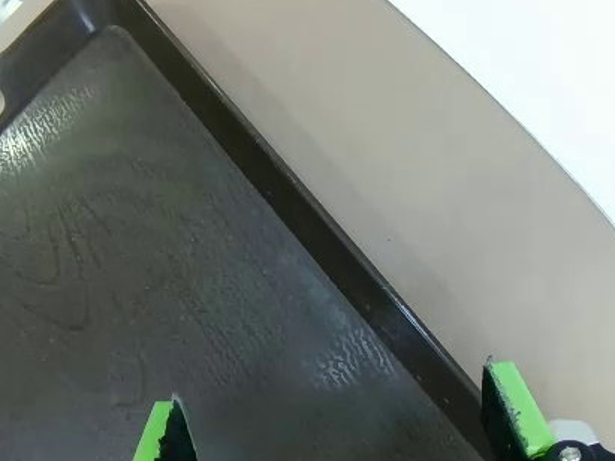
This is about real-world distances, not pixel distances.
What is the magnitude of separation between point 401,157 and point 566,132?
0.084m

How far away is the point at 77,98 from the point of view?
0.283 meters

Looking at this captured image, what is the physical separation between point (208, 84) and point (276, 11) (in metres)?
0.064

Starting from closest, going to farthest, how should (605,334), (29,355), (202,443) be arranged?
1. (605,334)
2. (202,443)
3. (29,355)

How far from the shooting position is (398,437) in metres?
0.234

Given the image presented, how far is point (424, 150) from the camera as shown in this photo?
0.829ft

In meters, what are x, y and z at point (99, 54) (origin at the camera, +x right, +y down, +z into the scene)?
(-0.120, -0.101, 0.284)

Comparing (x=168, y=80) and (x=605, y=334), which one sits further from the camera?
(x=168, y=80)

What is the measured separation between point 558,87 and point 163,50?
203 millimetres

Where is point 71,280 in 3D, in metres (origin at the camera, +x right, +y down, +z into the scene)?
(-0.127, 0.028, 0.271)

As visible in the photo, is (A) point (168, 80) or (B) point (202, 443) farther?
(A) point (168, 80)

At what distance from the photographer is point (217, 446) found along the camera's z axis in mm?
248

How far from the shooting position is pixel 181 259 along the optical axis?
10.30 inches

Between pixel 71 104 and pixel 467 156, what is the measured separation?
21.8 centimetres

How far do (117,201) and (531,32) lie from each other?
0.234 meters

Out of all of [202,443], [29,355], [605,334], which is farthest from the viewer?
[29,355]

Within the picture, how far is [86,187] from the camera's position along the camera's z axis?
0.276m

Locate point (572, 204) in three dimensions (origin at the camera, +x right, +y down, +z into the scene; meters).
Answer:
(0.127, -0.012, 0.238)

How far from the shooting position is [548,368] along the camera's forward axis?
0.231m

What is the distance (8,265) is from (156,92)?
0.133 m

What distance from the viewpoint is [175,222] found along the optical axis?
26.5 centimetres

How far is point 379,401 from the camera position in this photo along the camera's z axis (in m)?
0.238

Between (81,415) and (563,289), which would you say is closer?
(563,289)
